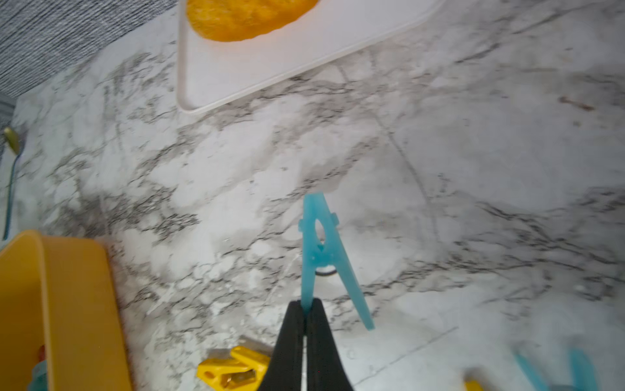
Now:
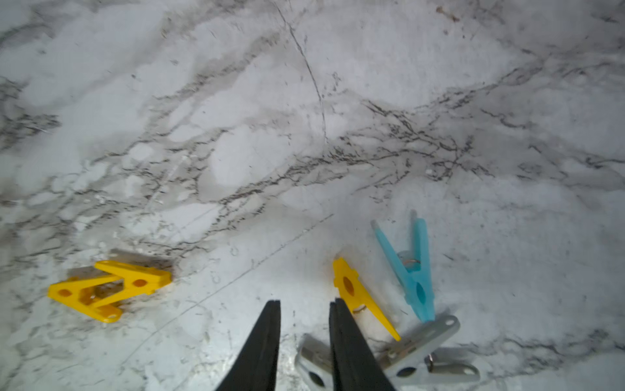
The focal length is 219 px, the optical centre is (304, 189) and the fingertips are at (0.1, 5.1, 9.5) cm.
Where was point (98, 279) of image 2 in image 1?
[234, 367]
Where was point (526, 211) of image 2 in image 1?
out of view
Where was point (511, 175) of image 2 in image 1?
out of view
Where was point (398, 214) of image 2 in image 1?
[543, 338]
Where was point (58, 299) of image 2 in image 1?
[204, 379]
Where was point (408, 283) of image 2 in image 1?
out of view
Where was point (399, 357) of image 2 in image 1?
out of view
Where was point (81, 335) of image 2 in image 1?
out of view
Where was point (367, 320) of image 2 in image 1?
out of view
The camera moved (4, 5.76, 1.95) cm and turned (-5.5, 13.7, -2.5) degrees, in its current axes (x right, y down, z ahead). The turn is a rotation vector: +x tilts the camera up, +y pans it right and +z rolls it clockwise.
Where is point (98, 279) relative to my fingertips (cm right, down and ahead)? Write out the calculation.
Match in image 1: (234, 367)
Lens distortion: small
Corrected for the turn = (234, 367) rotated by (5.5, -13.7, 2.5) degrees = (170, 348)
Parallax in x = 170 - 98 = 72 px
Pixels from centre = 170 - 304 = -134 px
Depth = (focal length * move right - pixels from centre * move ahead) / parallax = (219 * 4 - (-134) * 1.95) / 72 = (876 - (-261.3)) / 72 = 1137.3 / 72 = 15.8 cm
Right of the camera: about -14.9 cm
Down from the camera: about 6.1 cm
From the fingertips = (right, down, depth) - fingertips = (-14.9, 6.1, 15.8) - (0.1, 5.1, 9.5) = (-15.0, 1.0, 6.3) cm
Between the fingers? no
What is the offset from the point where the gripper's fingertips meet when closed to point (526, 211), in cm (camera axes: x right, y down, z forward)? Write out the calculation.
Match in image 1: out of view, so can't triangulate
Depth by eye: about 13.9 cm
Right of the camera = (x - centre x) * depth / focal length = (526 - 304) * 13.9 / 219 = 14.1 cm
Down from the camera = (y - centre y) * depth / focal length = (211 - 189) * 13.9 / 219 = 1.4 cm
From the fingertips = (right, down, depth) - fingertips = (14.1, 1.4, 13.9) - (0.1, 5.1, 9.5) = (14.0, -3.7, 4.4) cm
Between the fingers? no
